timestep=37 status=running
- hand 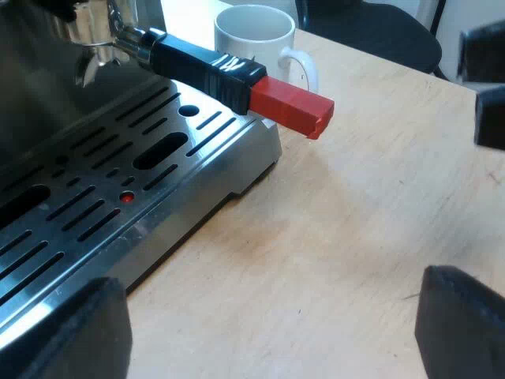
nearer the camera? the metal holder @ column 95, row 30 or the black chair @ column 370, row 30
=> the metal holder
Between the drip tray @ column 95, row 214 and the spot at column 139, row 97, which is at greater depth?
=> the spot at column 139, row 97
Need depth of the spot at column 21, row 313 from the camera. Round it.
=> about 28 centimeters
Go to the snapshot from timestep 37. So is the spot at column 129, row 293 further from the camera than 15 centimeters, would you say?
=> yes
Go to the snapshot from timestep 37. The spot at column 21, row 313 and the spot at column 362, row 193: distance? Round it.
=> about 30 centimeters
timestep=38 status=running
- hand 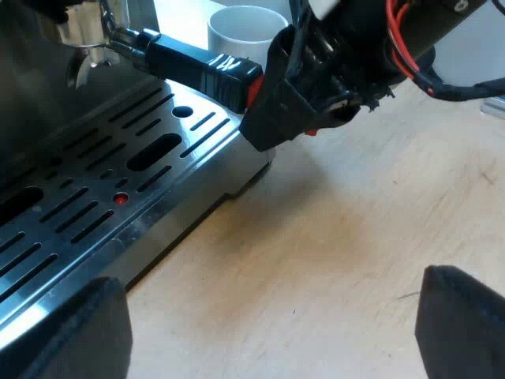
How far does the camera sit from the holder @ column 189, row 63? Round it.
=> about 29 centimeters
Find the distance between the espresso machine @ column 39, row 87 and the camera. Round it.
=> about 36 centimeters
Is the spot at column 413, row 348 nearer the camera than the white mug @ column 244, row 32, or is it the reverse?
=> the spot at column 413, row 348
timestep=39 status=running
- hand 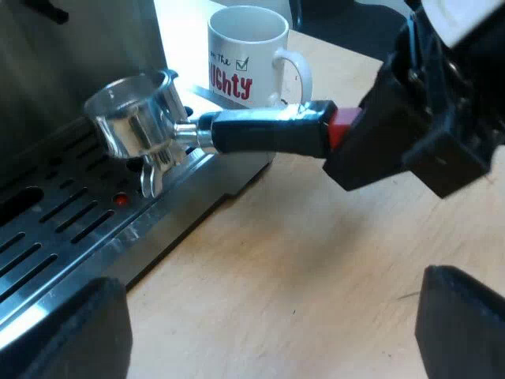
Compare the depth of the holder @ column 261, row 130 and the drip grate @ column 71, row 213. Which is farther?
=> the drip grate
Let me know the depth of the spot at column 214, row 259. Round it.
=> about 39 centimeters
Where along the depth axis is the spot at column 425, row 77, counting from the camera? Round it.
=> about 20 centimeters
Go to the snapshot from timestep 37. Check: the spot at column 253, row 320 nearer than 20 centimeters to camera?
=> no
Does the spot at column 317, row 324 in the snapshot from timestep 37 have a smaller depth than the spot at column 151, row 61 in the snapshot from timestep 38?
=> no
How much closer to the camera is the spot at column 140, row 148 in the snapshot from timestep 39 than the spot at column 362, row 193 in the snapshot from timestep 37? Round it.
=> 16 centimeters
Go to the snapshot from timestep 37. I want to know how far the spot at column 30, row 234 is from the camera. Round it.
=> about 33 centimeters
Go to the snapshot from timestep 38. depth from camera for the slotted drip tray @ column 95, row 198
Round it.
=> about 35 centimeters
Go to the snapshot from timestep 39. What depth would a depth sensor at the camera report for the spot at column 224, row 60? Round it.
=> about 47 centimeters
